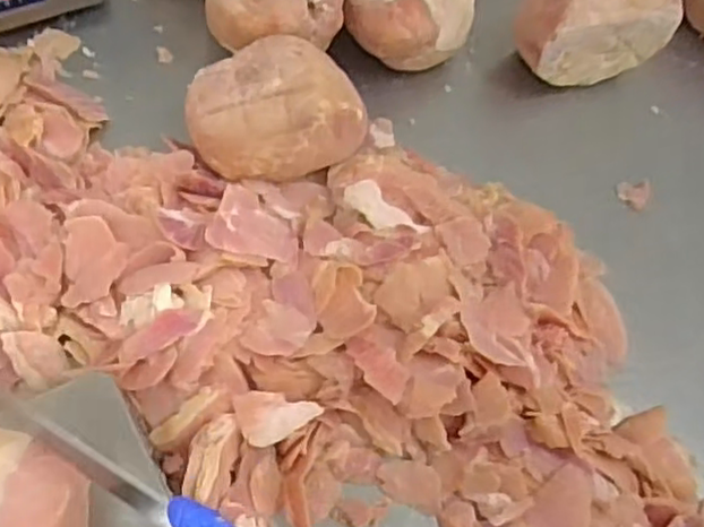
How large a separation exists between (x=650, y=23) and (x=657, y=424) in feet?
1.17

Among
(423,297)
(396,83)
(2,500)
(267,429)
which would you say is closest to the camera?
(2,500)

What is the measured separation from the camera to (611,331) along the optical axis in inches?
25.46

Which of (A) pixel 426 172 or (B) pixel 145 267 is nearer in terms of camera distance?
(B) pixel 145 267

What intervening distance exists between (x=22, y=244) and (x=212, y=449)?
0.22 m

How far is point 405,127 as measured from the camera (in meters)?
0.73

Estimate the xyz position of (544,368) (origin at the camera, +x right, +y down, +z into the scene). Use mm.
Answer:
(140, 78, 583)

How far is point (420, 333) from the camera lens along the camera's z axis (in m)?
0.58

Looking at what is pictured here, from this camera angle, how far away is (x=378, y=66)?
0.74m

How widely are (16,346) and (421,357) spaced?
0.980 feet

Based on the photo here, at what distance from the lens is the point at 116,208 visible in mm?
581

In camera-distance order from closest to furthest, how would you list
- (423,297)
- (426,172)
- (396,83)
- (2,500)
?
(2,500) < (423,297) < (426,172) < (396,83)

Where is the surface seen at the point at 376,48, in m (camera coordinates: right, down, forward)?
(0.020, -0.194, 0.699)

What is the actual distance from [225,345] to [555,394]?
24.3 centimetres

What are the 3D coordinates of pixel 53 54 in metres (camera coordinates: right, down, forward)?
(-0.277, -0.194, 0.682)

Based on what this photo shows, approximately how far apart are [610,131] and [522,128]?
0.275 feet

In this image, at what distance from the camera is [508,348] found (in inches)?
22.97

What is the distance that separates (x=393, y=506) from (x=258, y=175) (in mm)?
274

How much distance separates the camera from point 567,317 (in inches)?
24.06

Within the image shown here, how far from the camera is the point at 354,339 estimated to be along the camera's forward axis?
1.874 ft

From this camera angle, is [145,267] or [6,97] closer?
[145,267]

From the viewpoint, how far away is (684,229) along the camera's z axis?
0.72m
